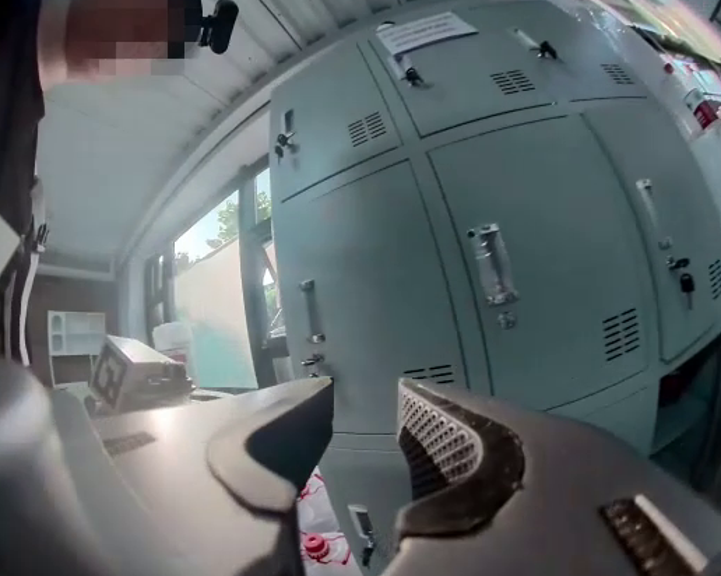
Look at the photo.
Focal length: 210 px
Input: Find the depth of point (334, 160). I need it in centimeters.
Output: 35.6
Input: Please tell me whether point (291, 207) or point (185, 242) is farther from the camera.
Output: point (185, 242)
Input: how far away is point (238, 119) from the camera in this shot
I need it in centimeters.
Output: 118.2
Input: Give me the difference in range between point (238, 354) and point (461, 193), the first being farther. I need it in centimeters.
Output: 128.6
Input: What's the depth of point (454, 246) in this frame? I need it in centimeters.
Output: 27.1
